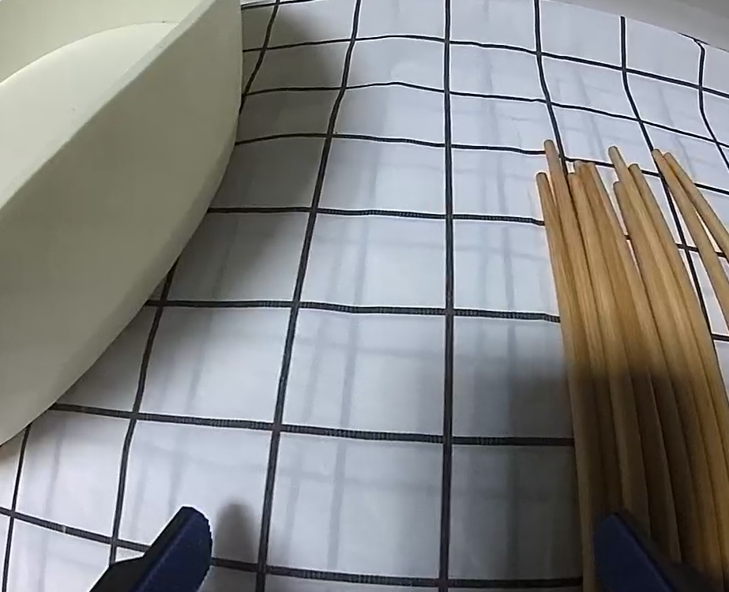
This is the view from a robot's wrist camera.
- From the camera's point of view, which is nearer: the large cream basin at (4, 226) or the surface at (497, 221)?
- the large cream basin at (4, 226)
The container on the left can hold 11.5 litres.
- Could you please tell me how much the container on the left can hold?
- The container on the left can hold 11.5 litres.
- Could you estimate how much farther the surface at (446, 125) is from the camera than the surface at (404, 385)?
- about 5.8 cm
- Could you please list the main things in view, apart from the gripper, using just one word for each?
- Container, sticks, cloth
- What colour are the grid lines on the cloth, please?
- The grid lines on the cloth are black.
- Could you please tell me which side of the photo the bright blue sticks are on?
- The sticks are actually light brown rather than bright blue, and they are on the right side.
